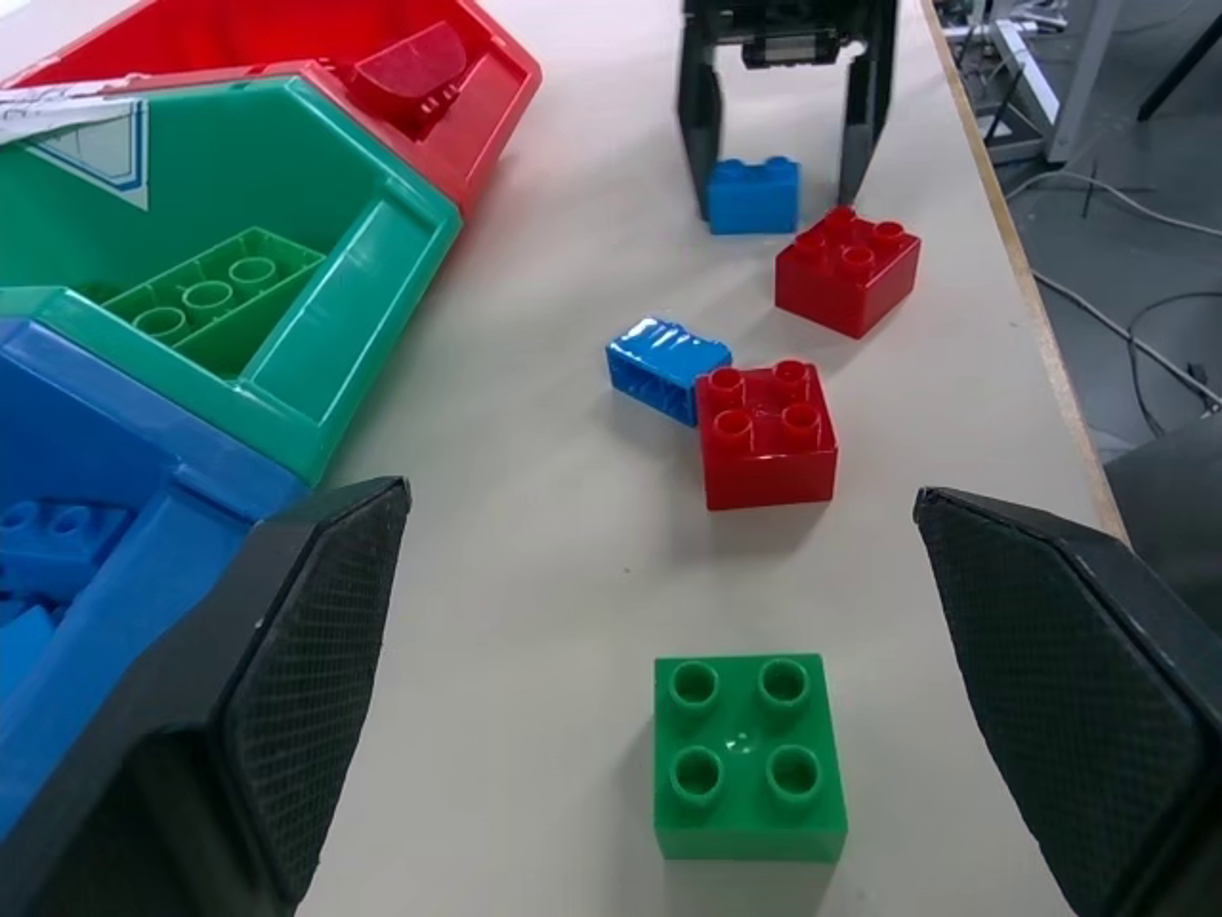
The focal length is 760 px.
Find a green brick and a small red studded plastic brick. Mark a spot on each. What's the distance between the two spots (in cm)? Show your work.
Green brick: pixel (749, 788), depth ≈ 12.7 cm
Small red studded plastic brick: pixel (770, 449), depth ≈ 18.2 cm
Gap in the image plane ≈ 6.0 cm
Depth gap = 18.2 - 12.7 = 5.5 cm
Straight-line distance = √(gap in the image plane² + depth gap²) = √(6.0² + 5.5²) = 8.1 cm
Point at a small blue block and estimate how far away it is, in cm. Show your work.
Location: (655, 362)
Edges: (644, 401), (683, 326)
Span in pixels = √((683 - 644)² + (401 - 326)²) = 85 px
Real span ≈ 2.5 cm
Distance from the camera = focal length × real span / span in pixels = 760 × 2.5 / 85 = 22.4 cm
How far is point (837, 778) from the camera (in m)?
0.125
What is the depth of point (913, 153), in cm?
29.7
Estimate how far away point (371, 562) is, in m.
0.087
